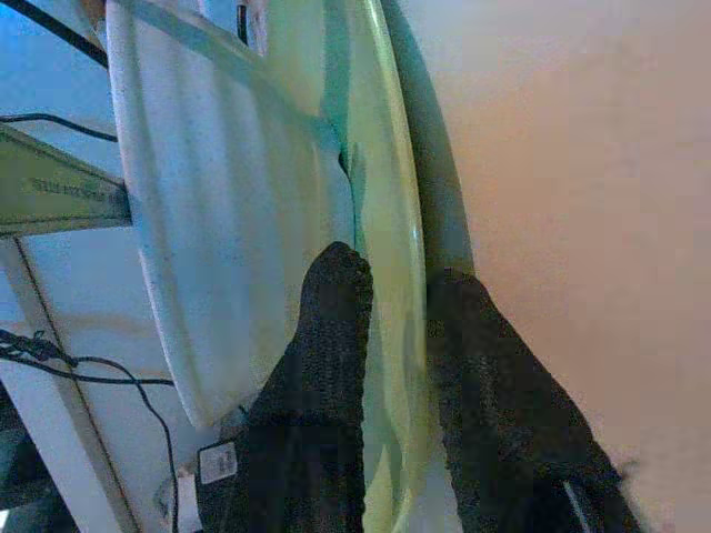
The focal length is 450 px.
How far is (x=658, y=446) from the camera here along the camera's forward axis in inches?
2.65

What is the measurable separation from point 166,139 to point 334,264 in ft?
0.174

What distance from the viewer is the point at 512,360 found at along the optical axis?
72 mm

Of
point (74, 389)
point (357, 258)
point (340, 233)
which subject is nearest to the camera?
point (357, 258)

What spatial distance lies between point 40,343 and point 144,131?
0.358 m

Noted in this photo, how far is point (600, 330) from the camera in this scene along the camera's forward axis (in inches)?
2.86

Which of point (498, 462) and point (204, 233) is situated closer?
point (498, 462)

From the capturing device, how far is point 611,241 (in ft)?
0.224

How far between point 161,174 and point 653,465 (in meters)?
0.113

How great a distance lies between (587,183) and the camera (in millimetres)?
70

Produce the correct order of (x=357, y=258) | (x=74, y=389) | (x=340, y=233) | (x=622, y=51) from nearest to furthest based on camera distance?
(x=622, y=51)
(x=357, y=258)
(x=340, y=233)
(x=74, y=389)

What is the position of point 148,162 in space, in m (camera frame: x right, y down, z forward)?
(-0.049, -0.025, 0.104)

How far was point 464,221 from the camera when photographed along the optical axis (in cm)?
10.2

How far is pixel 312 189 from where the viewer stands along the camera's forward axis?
0.154 metres

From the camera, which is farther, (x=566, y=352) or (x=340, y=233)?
(x=340, y=233)

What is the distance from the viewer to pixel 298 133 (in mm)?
152

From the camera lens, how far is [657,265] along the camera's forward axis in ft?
0.205

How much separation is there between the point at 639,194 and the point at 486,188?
0.112 feet

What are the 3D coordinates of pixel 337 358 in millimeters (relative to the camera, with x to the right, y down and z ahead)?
(-4, 14, 70)

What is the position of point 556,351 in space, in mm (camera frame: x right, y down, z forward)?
(36, 15, 83)

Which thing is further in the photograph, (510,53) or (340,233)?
(340,233)

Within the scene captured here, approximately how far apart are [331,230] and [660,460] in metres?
0.114

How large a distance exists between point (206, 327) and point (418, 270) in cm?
5.7
